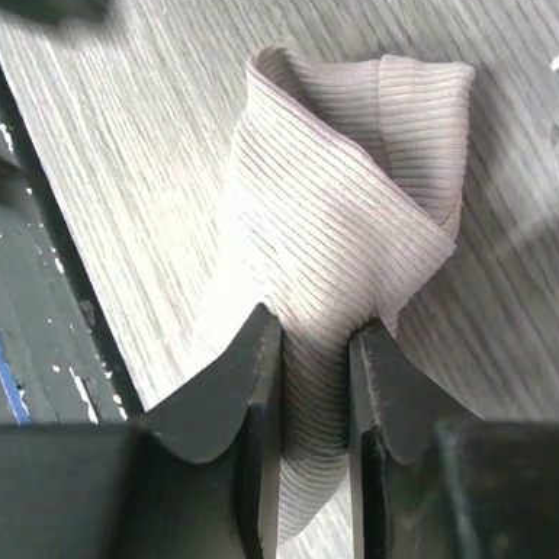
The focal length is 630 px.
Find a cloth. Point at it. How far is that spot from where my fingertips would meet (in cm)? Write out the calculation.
Where the fingertips would meet: at (313, 319), depth ≈ 14.9 cm
Cloth: at (349, 144), depth ≈ 12.8 cm
Ahead = object depth - fingertip depth = 12.8 - 14.9 = -2.1 cm
Right of the fingertips ≈ 0.8 cm
Down from the fingertips ≈ -3.8 cm
Straight-line distance = sqrt(ahead^2 + right^2 + down^2) = sqrt((-2.1)^2 + 0.8^2 + (-3.8)^2) = 4.4 cm
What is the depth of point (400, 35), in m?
0.15
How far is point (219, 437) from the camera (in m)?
0.07
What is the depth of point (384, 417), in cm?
8.1
